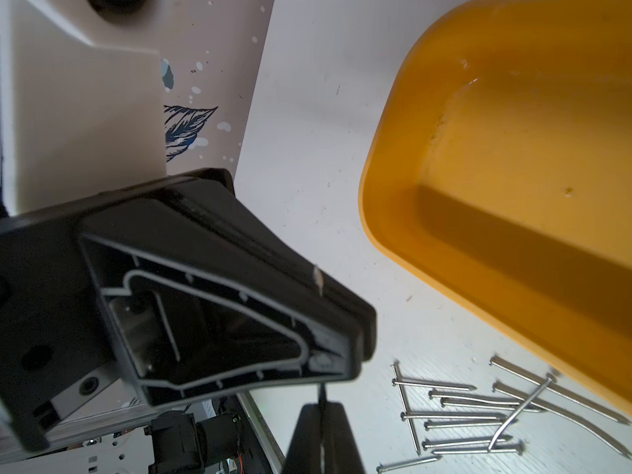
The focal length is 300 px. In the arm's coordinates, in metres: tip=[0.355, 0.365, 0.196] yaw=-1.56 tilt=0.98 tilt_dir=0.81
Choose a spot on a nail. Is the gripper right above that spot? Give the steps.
Nail: pixel (423, 460)
Spot straight below the gripper: (505, 352)
Offset right in the image: about -0.072 m
Offset up in the image: about -0.094 m
Image right, in the arm's axes = (cos(yaw), sin(yaw)) = (cos(-1.56), sin(-1.56)) = (0.011, -1.000)
Image up, in the arm's axes = (-sin(yaw), cos(yaw)) = (1.000, 0.011)
Move = offset right * image right + offset up * image up = -0.072 * (0.011, -1.000) + (-0.094) * (1.000, 0.011) = (-0.095, 0.071) m
New position = tip + move = (0.355, 0.365) + (-0.095, 0.071) = (0.260, 0.436) m
Length of the move = sqrt((-0.095)^2 + 0.071^2) = 0.119 m
Lined up (within 0.02 m)? 0.119 >= 0.02, so no
